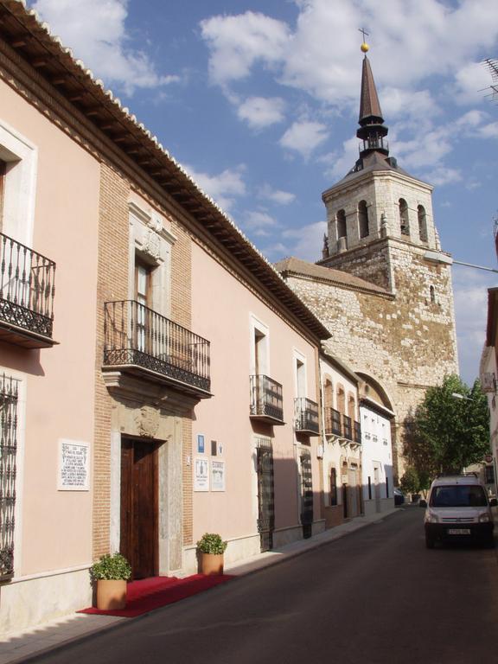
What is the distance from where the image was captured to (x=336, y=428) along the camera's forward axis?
24.8 metres

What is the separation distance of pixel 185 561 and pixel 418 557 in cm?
528

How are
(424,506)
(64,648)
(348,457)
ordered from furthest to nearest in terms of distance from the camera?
(348,457), (424,506), (64,648)

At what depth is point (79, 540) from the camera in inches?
341

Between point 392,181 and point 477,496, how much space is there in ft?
112

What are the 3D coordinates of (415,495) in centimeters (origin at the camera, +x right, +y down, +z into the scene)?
(1030, 1014, 4275)

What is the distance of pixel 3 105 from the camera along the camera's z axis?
795 centimetres

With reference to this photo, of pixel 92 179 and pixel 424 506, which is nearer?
pixel 92 179

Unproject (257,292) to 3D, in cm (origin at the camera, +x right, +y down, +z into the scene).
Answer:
(21, -98, 1730)

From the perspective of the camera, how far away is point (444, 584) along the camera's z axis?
1018cm

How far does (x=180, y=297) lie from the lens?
1234 centimetres

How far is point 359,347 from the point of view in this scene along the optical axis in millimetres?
40500

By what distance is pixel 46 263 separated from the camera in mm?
8492

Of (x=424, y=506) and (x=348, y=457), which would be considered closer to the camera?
(x=424, y=506)

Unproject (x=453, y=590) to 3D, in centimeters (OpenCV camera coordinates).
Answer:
(286, 361, 966)

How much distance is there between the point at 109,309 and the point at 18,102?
302 cm

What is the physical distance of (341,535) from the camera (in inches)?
808

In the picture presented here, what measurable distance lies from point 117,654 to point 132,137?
7152 mm

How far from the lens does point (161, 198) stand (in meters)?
11.9

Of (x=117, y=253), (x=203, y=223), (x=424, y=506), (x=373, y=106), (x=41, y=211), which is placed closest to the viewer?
(x=41, y=211)

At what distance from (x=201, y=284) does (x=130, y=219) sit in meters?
2.94

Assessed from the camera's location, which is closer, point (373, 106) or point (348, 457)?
point (348, 457)

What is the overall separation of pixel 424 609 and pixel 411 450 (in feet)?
119
